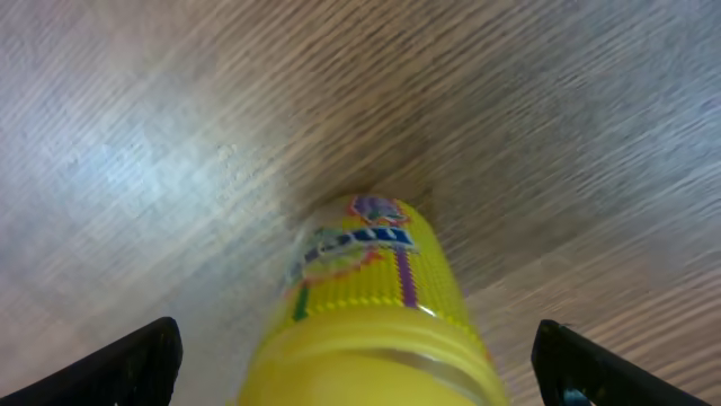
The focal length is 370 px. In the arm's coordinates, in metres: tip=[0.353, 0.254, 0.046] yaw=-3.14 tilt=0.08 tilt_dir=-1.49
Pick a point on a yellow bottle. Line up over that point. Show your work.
Yellow bottle: pixel (368, 287)
Where the gripper would land: (358, 240)
Error right in the picture ≈ 0.003 m
Error up in the picture ≈ 0.019 m, ignoring height (the point only appears below the landing spot because of the viewpoint)
Picture right, in the arm's axes = (cos(yaw), sin(yaw)) = (cos(-3.14), sin(-3.14)) = (-1.000, -0.002)
Picture up, in the arm's axes = (-sin(yaw), cos(yaw)) = (0.002, -1.000)
Move = error right * picture right + error up * picture up = 0.003 * (-1.000, -0.002) + 0.019 * (0.002, -1.000) = (-0.003, -0.019) m
Goal = tip + move = (0.353, 0.254) + (-0.003, -0.019) = (0.350, 0.235) m
Length of the move = sqrt((-0.003)^2 + (-0.019)^2) = 0.019 m
Already lined up (within 0.02 m)? 0.019 < 0.02, so yes
